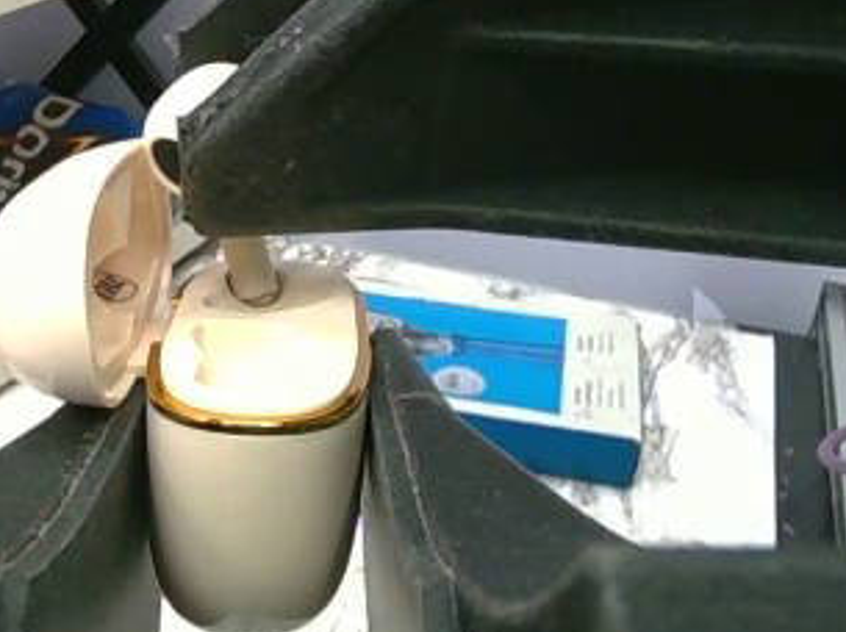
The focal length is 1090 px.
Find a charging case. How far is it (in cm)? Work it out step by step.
Pixel: (253, 389)
Edges: (66, 158), (345, 565)
Size in pixels = sqrt((345 - 66)**2 + (565 - 158)**2) = 493 px
Actual size ~ 5.1 cm
Distance from the camera = focal length * actual size / size in pixels = 1090 * 5.1 / 493 = 11.3 cm
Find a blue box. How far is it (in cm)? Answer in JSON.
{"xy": [542, 375], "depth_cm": 58.9}
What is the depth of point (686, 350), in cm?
66.3
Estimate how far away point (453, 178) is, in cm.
12.3
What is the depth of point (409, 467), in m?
0.095
